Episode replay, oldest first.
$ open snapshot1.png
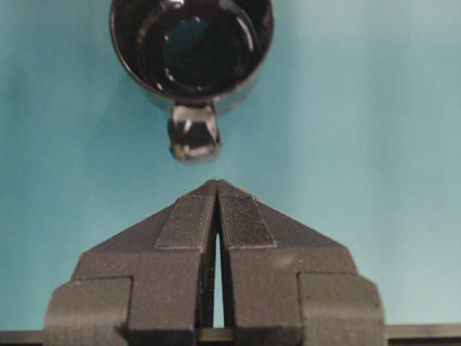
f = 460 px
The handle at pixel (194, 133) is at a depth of 0.195 meters.
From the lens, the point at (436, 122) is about 0.259 meters away.
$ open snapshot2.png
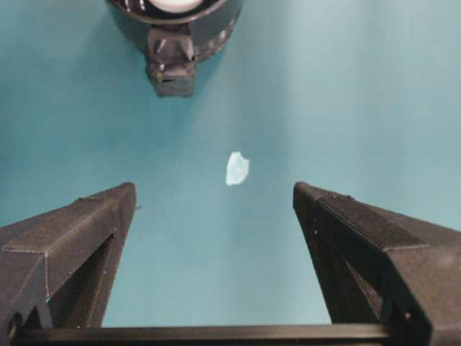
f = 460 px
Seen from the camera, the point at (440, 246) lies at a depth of 0.097 meters.
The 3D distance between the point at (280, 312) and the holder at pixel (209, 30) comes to 0.149 meters.
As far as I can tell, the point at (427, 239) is 0.101 meters from the camera.
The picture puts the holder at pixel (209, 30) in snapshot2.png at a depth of 0.214 meters.
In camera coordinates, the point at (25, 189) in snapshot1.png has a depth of 0.251 meters.
